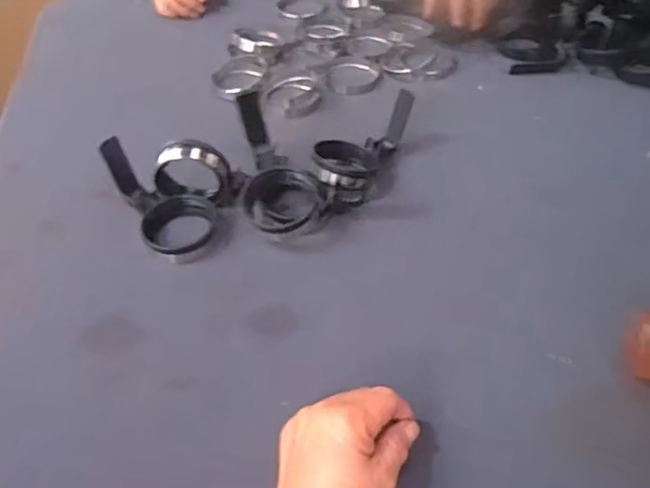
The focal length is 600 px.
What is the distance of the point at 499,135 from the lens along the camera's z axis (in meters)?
0.690

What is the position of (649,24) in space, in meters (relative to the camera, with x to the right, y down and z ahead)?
(0.402, -0.271, 0.736)

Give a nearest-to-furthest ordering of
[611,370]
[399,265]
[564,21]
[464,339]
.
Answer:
1. [611,370]
2. [464,339]
3. [399,265]
4. [564,21]

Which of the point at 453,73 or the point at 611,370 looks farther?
the point at 453,73

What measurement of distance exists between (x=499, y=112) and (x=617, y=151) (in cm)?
14.0

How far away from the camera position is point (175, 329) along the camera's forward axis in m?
0.529

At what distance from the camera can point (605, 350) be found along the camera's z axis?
0.477 metres

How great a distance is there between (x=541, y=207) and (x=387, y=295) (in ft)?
0.615

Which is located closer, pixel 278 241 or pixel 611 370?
pixel 611 370

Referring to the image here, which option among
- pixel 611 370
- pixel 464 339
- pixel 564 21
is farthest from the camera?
pixel 564 21

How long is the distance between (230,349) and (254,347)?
21 millimetres

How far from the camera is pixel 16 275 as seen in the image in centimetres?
53.2

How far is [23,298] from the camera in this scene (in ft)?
1.708

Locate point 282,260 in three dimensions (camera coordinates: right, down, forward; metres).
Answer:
(-0.040, 0.016, 0.572)

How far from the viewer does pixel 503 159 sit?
0.664 metres

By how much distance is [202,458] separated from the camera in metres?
0.457

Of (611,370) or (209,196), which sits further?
(209,196)

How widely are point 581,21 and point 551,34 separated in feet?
0.193

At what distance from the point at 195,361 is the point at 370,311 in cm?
15.7

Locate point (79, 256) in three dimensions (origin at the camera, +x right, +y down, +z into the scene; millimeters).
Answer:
(-221, 11, 552)

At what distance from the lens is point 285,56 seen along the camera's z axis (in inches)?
31.30

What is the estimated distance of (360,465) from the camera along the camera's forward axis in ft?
1.220

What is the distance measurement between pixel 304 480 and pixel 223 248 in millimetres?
260
